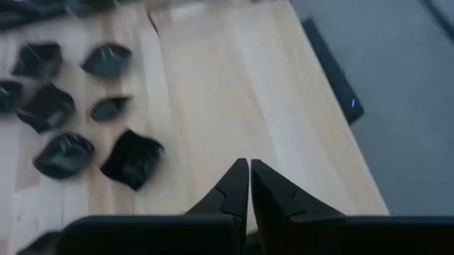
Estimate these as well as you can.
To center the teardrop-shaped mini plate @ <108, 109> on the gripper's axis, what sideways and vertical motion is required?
Left 9.4 inches, down 2.5 inches.
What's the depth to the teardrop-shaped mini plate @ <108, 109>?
17.3 inches.
